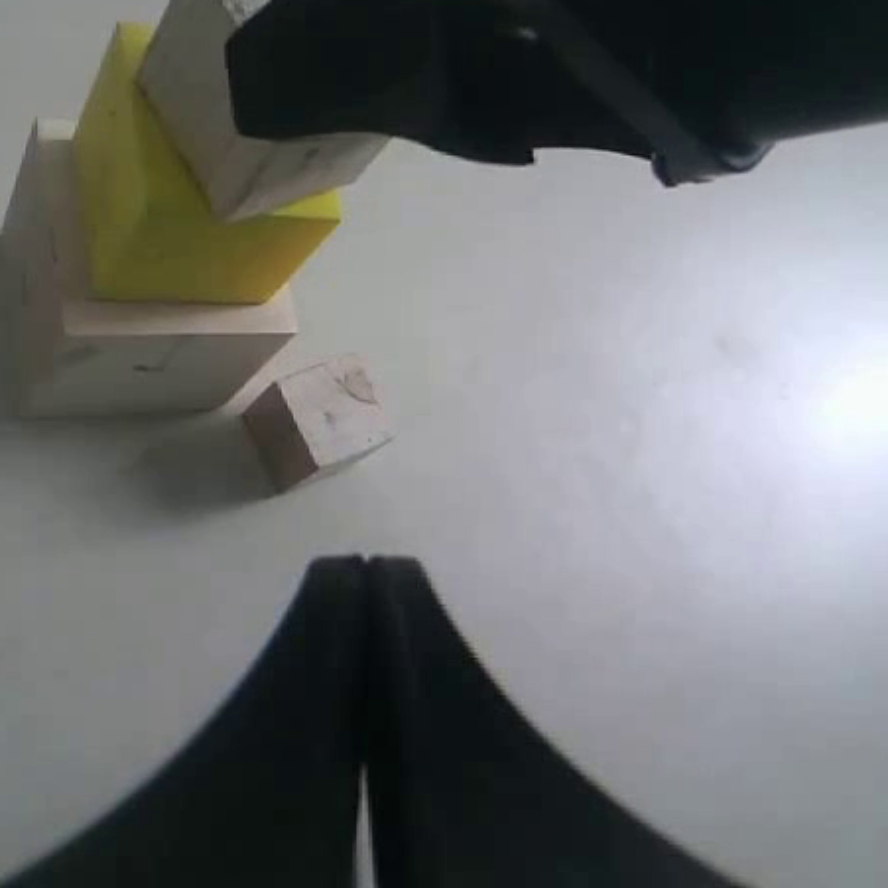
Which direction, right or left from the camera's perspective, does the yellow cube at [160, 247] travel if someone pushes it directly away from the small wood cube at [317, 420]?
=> left
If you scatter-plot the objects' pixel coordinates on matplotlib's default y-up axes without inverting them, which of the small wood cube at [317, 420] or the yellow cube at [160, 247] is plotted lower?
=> the yellow cube
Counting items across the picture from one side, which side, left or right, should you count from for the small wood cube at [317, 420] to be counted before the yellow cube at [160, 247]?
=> right
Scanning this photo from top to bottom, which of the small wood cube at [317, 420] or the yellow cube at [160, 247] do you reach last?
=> the small wood cube
